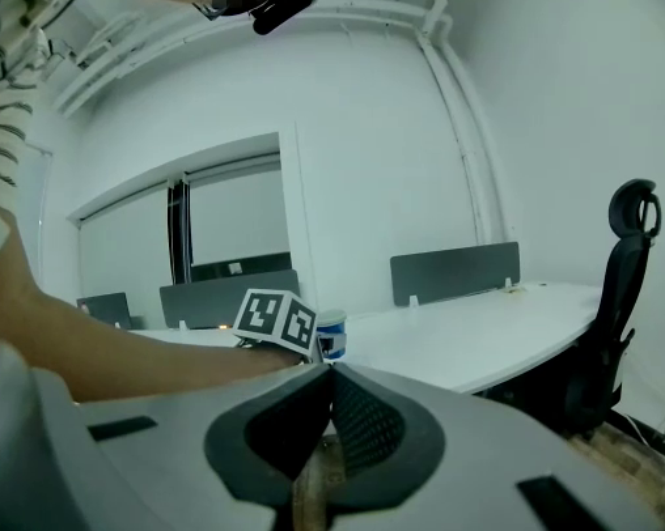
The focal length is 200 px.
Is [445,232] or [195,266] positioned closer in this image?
[445,232]

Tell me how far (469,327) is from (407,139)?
103.1 cm

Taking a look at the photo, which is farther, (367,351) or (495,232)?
(495,232)

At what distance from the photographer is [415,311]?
0.815m

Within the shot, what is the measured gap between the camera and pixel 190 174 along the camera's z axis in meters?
1.103

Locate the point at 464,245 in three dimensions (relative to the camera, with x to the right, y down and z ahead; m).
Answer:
(0.750, -0.118, 1.005)

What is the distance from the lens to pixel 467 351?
421 millimetres

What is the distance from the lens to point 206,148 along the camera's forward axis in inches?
37.07

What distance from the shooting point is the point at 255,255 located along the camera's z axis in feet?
3.782

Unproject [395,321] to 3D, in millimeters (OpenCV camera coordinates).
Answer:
(251, 220, 744)

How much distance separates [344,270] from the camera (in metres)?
0.983

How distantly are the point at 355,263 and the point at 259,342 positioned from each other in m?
0.804

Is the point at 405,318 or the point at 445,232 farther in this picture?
the point at 445,232

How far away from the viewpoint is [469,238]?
3.298ft

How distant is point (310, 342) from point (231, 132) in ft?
4.110

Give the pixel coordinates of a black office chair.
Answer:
(619, 318)

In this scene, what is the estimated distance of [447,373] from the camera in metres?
0.359

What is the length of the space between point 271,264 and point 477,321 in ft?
3.465
